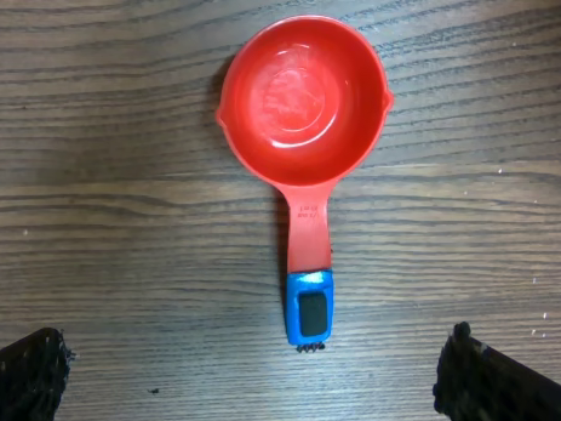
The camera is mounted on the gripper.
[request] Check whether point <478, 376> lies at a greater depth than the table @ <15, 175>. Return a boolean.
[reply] False
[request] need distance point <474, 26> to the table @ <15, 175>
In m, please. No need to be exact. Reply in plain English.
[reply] Around 0.22 meters.
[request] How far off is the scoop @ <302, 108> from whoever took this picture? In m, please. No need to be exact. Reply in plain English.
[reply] It's roughly 0.18 meters from the lens.
